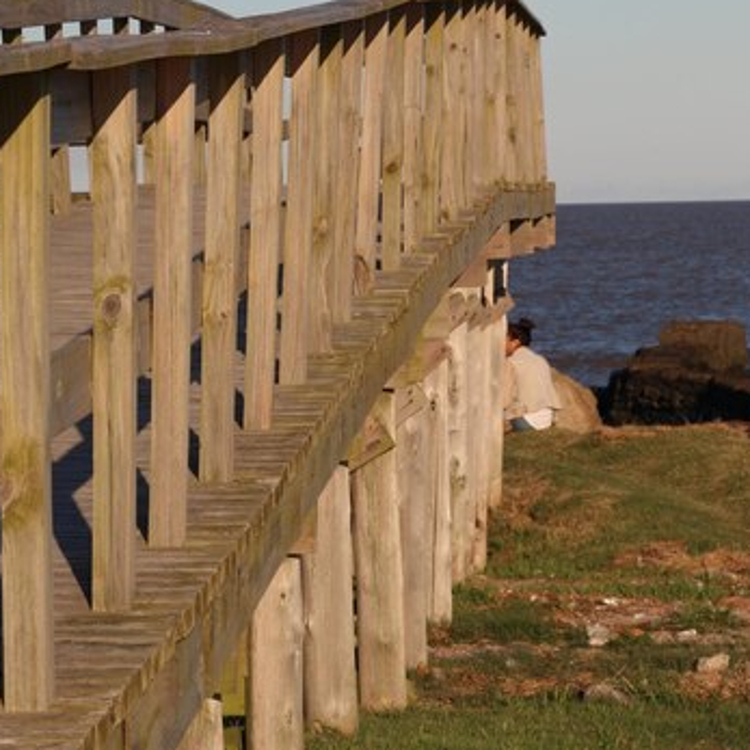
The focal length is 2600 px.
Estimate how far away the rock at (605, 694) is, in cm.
1285.9
